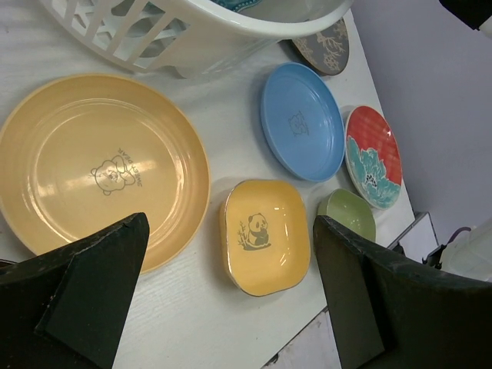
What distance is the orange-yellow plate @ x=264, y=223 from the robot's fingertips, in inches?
11.1 in

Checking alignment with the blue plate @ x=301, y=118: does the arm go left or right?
right

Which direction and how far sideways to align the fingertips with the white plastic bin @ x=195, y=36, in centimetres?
3.4 cm to the left

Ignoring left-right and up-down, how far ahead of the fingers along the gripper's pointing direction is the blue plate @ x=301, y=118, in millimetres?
335 mm

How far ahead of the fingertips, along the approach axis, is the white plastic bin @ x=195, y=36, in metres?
0.182 m

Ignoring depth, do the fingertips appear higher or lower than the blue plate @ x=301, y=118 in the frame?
lower

